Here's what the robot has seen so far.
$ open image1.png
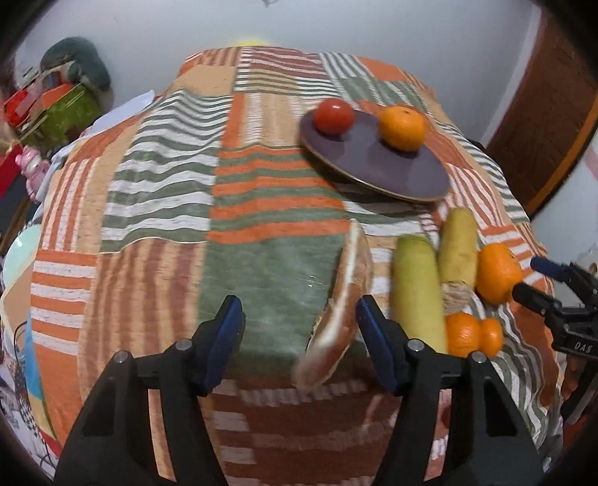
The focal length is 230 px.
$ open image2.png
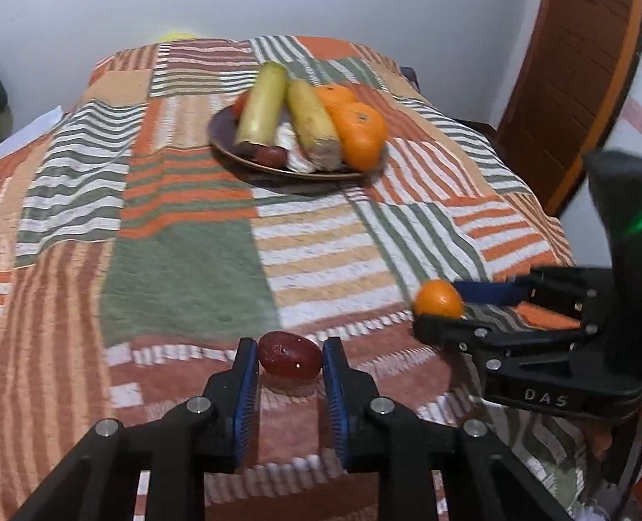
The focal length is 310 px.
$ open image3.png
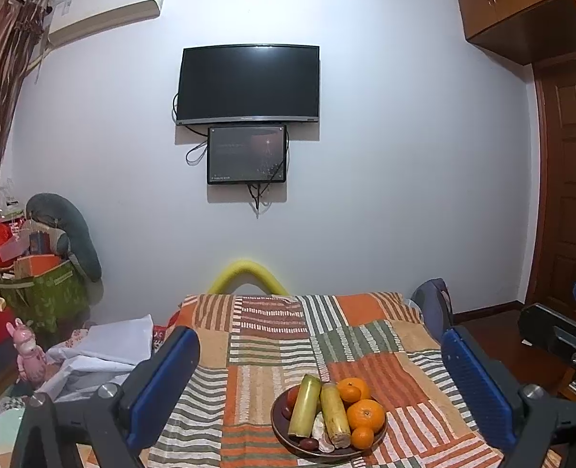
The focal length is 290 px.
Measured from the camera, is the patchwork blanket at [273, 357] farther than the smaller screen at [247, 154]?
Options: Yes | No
No
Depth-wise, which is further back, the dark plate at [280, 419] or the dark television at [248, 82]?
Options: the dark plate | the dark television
the dark television
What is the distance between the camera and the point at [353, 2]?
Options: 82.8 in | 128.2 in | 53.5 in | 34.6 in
53.5 in
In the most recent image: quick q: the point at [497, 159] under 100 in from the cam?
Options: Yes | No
Yes
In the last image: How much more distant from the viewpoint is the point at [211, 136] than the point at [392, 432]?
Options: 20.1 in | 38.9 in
38.9 in
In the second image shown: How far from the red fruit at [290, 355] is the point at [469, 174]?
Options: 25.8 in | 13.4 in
13.4 in
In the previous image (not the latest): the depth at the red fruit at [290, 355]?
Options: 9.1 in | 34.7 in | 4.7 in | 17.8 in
4.7 in
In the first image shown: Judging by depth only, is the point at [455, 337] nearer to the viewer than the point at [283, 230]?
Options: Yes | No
Yes
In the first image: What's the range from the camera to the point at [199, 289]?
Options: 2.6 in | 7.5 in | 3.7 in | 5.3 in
5.3 in
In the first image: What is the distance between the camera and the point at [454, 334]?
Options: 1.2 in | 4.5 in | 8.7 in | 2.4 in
4.5 in
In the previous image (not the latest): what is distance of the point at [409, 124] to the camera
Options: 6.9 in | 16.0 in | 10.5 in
16.0 in
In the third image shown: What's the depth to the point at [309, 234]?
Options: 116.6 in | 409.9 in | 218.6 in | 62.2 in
62.2 in
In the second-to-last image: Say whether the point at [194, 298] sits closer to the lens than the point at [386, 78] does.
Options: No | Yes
Yes
